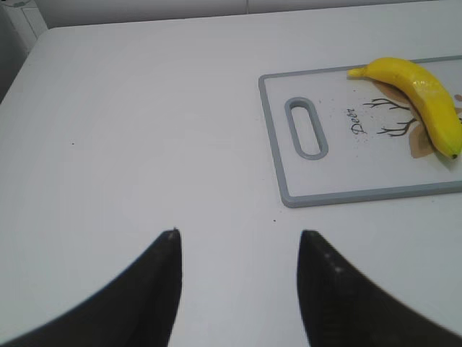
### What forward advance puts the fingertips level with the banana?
About 32.9 centimetres.

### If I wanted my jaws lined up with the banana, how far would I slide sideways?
Right 23.5 centimetres.

